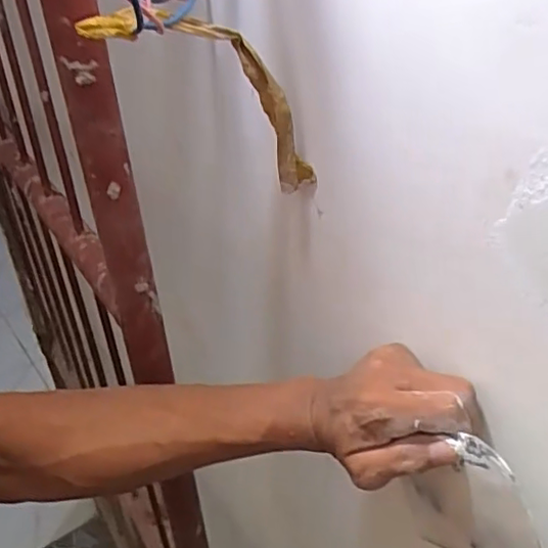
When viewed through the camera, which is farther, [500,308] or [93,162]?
[93,162]

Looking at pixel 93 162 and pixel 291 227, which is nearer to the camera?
pixel 93 162

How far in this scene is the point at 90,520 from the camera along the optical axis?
156.2 cm

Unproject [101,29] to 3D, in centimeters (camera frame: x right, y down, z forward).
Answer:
(-8.7, -12.3, 32.1)

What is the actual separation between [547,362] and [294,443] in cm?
17.8

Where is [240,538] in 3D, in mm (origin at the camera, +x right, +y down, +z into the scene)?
(-43, 345, 835)

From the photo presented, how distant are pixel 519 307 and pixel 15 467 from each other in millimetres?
321

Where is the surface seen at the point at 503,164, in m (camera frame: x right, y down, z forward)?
(0.110, -0.053, 0.303)

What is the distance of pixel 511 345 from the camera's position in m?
0.350

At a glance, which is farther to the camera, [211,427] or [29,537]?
[29,537]

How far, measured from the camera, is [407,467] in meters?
0.363

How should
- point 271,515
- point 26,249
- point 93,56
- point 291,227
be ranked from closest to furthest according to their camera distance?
point 93,56
point 291,227
point 271,515
point 26,249

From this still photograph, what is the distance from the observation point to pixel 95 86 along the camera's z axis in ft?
1.224

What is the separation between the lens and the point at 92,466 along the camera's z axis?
0.416 meters

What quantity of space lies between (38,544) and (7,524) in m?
0.085

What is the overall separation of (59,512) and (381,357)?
53.95 inches

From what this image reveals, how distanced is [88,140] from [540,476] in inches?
12.89

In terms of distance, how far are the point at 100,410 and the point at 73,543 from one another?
129.1 centimetres

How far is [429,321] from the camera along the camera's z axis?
399 mm

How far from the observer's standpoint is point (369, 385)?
0.378 meters

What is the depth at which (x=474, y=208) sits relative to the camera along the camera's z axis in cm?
32.9

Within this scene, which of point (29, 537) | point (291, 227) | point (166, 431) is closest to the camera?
point (166, 431)

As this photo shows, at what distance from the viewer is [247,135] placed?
0.491 m
